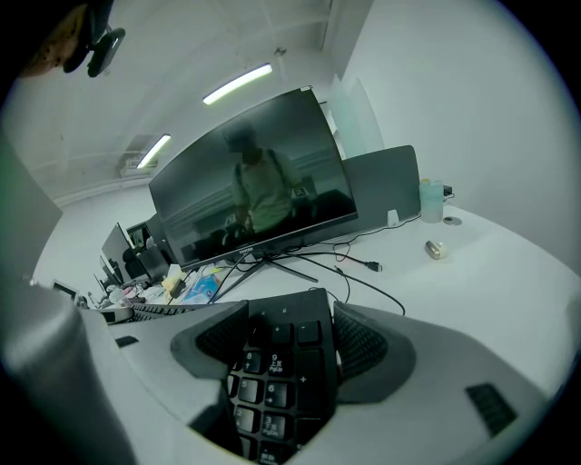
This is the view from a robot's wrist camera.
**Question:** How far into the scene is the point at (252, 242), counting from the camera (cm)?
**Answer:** Its depth is about 35.8 cm.

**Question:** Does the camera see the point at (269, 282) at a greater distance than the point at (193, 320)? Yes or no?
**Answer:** Yes.

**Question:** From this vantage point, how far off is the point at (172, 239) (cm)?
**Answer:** 39.3 cm, roughly.

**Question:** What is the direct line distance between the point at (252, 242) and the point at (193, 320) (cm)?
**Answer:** That's roughly 30.0 cm.

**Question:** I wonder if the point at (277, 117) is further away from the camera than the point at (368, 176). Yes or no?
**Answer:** No.

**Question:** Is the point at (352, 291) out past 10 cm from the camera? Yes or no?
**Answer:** Yes.

